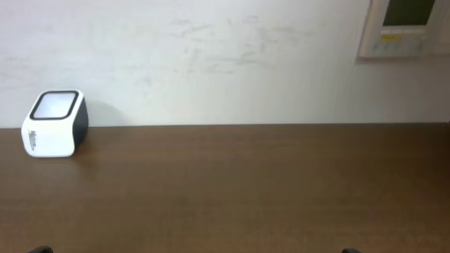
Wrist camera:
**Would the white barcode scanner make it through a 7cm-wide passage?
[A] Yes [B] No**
B

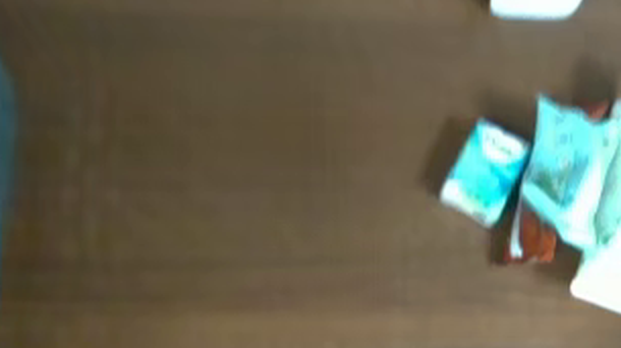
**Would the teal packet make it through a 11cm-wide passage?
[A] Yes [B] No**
A

